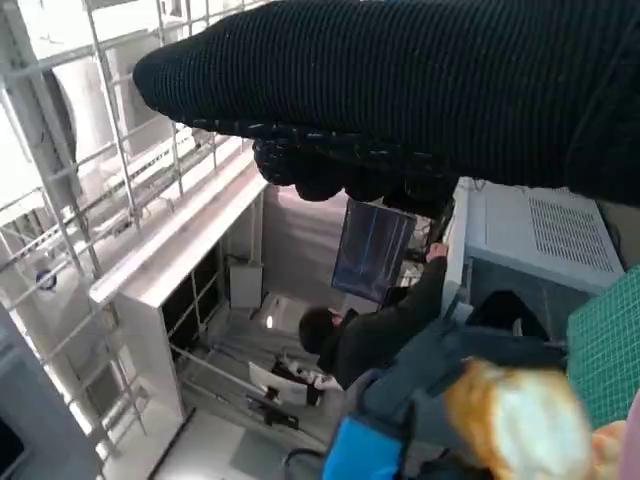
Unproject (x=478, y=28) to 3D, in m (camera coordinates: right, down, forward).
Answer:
(0.028, -0.037, 0.070)

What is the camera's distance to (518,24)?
0.222ft

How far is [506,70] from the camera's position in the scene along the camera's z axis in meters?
0.069

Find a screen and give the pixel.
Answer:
[372,251]

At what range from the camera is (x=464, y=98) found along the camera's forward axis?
0.072 metres

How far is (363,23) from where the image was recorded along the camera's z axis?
0.077m

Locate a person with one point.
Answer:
[376,334]

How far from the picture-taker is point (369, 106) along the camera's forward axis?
78mm

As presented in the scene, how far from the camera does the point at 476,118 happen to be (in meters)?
0.072

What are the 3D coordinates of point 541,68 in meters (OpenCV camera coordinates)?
(0.037, -0.028, 0.066)

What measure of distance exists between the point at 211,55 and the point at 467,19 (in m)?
0.051

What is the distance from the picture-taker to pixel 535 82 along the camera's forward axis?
0.067 meters

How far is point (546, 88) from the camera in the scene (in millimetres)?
67
